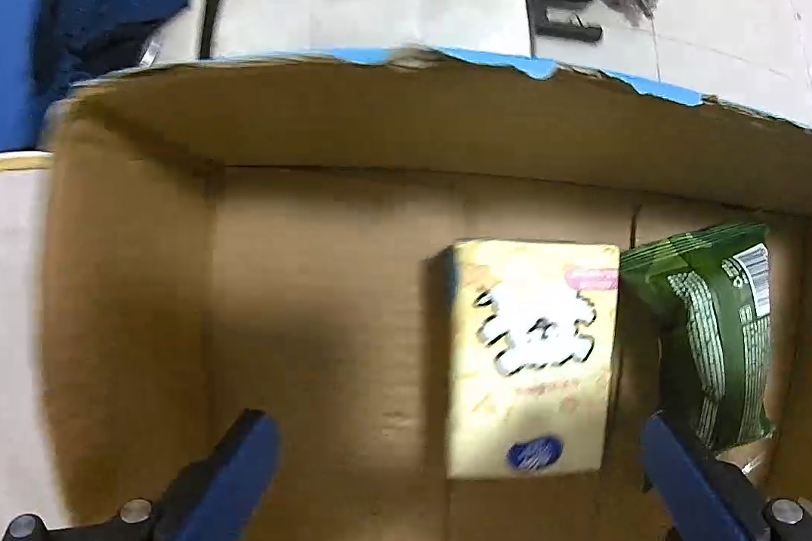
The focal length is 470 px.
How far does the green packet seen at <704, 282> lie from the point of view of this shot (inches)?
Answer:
6.5 inches.
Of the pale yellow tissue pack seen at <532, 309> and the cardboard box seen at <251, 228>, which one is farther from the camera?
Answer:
The cardboard box.
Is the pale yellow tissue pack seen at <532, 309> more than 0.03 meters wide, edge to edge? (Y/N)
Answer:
Y.
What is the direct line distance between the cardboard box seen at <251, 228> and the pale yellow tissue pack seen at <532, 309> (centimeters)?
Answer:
12.7 centimeters.
